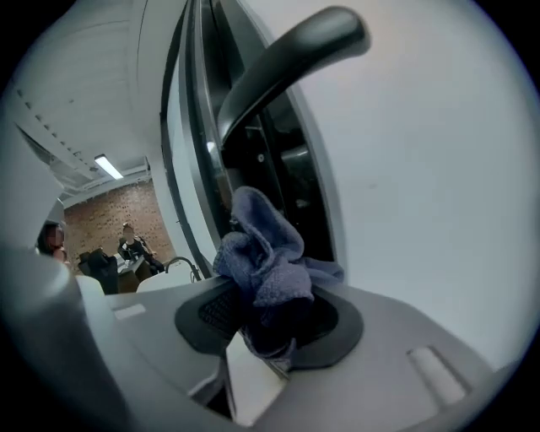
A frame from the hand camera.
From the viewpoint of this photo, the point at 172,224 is 81.3 in away.
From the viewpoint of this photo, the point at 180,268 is 46.4 in away.
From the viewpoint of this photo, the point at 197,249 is 59.1 in away.
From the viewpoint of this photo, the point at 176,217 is 82.5 in away.
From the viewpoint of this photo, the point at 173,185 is 53.9 in away.
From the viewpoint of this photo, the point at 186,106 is 5.5 in away.
